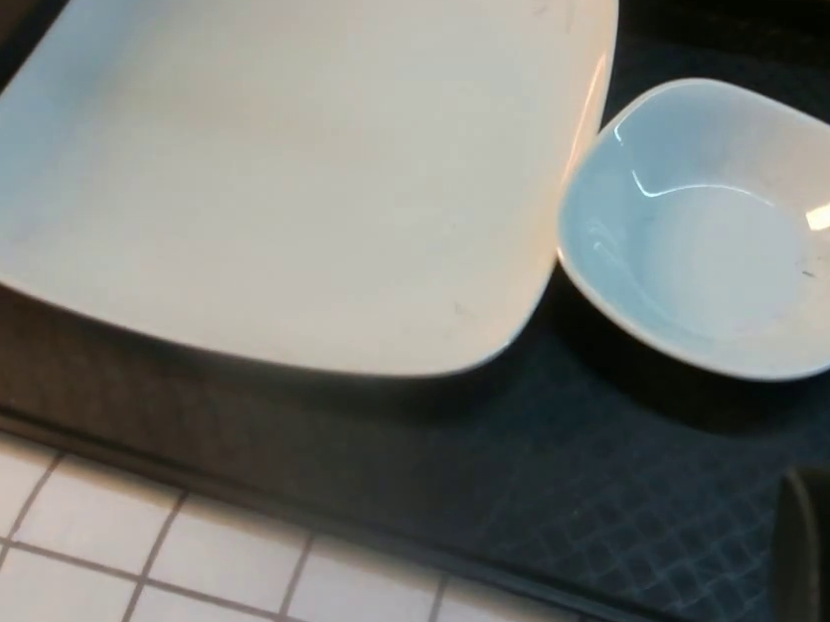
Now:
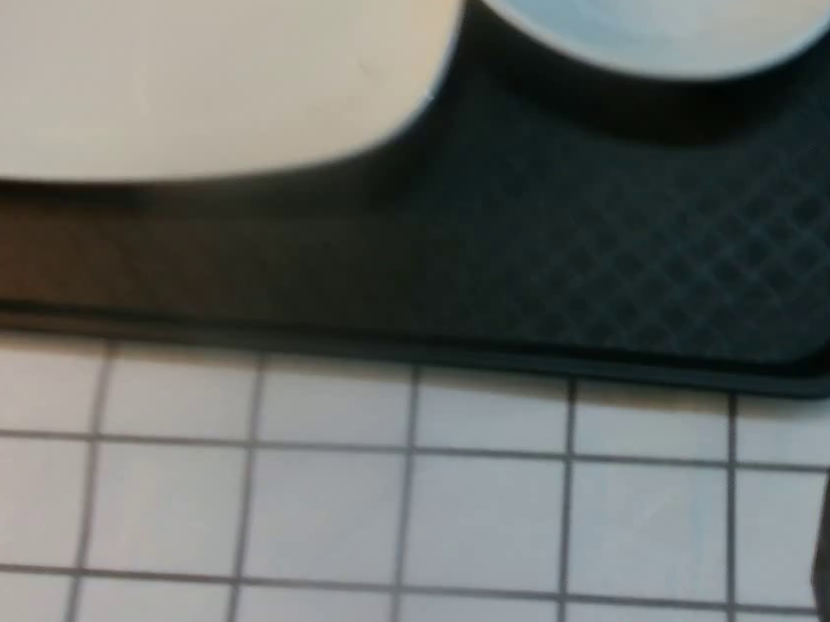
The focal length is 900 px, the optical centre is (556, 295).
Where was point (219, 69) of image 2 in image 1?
[339, 287]
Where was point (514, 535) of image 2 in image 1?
out of view
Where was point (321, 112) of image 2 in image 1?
[415, 339]
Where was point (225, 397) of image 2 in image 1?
[268, 569]
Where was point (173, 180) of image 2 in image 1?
[279, 368]
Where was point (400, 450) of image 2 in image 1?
out of view
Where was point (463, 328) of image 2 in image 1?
[493, 549]
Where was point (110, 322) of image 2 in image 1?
[187, 477]
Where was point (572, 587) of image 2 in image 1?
out of view
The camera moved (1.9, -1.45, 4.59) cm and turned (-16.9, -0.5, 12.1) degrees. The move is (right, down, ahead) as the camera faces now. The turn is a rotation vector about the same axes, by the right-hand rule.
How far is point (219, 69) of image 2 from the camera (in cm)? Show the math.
Match in image 1: (339, 287)
Lens distortion: small
Without the rotation = (339, 287) rotated by (16.9, 0.5, -12.1) degrees = (313, 63)
Parallax in x = 313 - 219 = 94 px
Pixels from centre = 313 - 556 = -243 px
Depth = (focal length * move right - pixels from centre * move ahead) / parallax = (900 * 1.9 - (-243) * 4.59) / 94 = (1710 - (-1115.37)) / 94 = 2825.37 / 94 = 30.1 cm
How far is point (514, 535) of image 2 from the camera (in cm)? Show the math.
Match in image 1: out of view, so can't triangulate
Estimated depth ≈ 27.3 cm
